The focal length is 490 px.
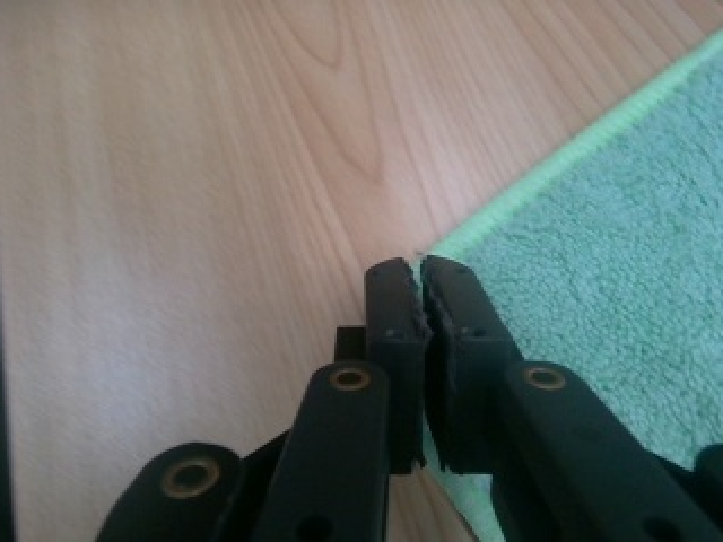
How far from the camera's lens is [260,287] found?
0.12m

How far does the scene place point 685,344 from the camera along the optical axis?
111mm

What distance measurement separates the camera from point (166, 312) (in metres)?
0.12

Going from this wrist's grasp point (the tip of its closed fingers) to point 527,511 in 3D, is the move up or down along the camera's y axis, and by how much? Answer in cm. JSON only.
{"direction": "down", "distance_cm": 2.3}

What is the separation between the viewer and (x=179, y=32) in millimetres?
151

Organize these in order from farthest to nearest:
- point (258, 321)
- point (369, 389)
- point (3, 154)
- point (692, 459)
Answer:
1. point (3, 154)
2. point (258, 321)
3. point (692, 459)
4. point (369, 389)

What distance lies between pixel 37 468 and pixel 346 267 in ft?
0.27

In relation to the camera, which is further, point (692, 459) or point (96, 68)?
point (96, 68)

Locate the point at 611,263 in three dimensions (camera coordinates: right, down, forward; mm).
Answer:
(61, -2, 118)

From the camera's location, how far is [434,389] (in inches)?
3.23

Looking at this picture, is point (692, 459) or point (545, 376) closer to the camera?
point (545, 376)

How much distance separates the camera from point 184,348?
117 millimetres

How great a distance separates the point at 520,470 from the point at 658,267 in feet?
0.27

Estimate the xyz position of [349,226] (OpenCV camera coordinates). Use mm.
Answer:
(-3, -11, 126)

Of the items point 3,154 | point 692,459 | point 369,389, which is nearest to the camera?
point 369,389

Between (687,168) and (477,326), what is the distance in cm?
9.1

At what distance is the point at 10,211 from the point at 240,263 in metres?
0.07

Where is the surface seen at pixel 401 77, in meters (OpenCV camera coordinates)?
(0.012, -0.056, 0.141)

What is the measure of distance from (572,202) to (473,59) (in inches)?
2.04

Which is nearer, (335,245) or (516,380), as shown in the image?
(516,380)

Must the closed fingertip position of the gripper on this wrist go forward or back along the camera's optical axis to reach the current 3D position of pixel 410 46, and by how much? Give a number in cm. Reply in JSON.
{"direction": "forward", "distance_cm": 3.3}

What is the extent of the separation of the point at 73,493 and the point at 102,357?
29 millimetres

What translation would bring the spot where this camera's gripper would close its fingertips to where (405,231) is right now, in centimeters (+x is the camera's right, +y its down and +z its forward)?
(0.0, -1.6, 1.2)

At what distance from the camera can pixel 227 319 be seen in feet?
0.39

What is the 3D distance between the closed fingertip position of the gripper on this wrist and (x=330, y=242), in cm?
2.6

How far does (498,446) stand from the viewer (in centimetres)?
7.0

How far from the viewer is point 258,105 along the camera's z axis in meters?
0.14
